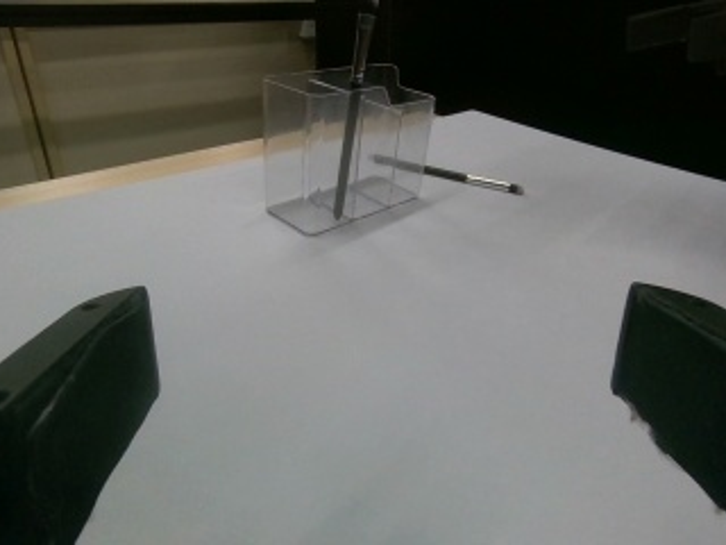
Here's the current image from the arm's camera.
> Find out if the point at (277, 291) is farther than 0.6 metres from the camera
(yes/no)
no
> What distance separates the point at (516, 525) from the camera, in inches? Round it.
7 inches
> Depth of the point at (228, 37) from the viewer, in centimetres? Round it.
151 centimetres
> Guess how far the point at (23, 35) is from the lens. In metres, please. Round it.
1.14 metres
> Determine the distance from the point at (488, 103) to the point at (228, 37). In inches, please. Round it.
35 inches
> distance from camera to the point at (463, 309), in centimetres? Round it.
30 centimetres
